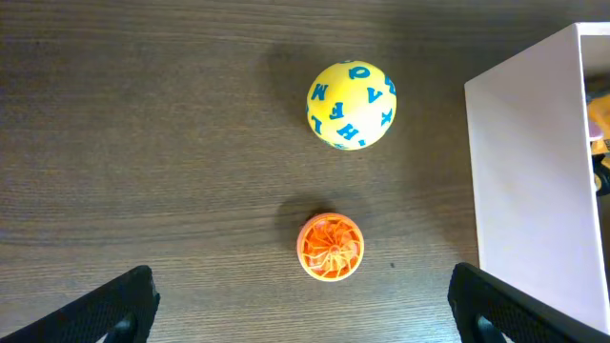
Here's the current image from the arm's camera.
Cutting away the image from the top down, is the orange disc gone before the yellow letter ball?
No
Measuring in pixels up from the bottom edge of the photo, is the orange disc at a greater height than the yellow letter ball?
No
